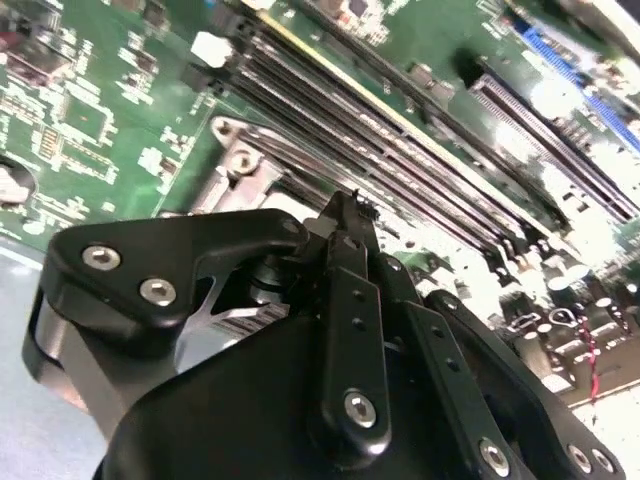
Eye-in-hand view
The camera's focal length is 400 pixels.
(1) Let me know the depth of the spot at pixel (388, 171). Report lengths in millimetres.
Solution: Somewhere near 156 mm.
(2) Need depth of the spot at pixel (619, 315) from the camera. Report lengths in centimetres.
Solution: It's roughly 19.5 cm from the lens.
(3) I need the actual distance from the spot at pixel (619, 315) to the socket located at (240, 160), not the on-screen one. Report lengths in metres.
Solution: Around 0.197 m, point to point.
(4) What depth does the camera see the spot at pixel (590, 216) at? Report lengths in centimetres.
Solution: Roughly 16.3 cm from the viewpoint.
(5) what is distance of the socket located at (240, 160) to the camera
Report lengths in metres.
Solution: It's about 0.153 m away.
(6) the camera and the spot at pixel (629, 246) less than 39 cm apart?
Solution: yes
